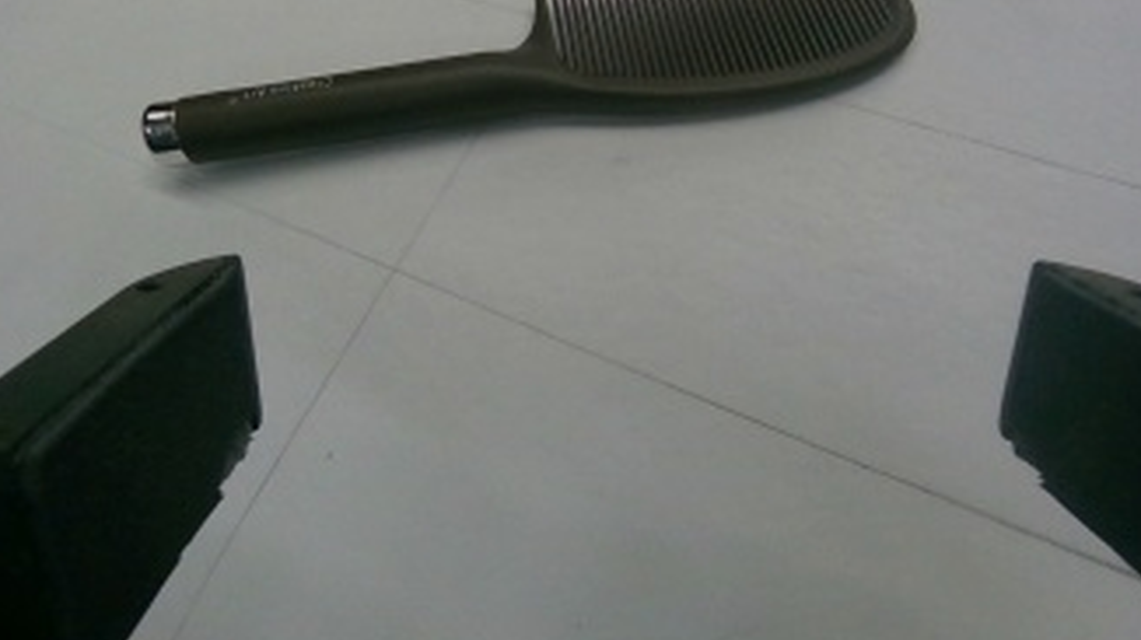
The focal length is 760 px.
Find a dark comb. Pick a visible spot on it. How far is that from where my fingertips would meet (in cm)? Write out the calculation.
Where the fingertips would meet: at (615, 288), depth ≈ 11.2 cm
Dark comb: at (551, 64), depth ≈ 21.3 cm
Ahead = object depth − fingertip depth = 21.3 − 11.2 = 10.1 cm
Right of the fingertips ≈ -1.0 cm
Down from the fingertips ≈ -5.7 cm
Distance = √(ahead² + right² + down²) = √(10.1² + (-1.0)² + (-5.7)²) = 11.6 cm
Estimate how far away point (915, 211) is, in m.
0.193
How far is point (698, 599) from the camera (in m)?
0.159
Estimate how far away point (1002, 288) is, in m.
0.181
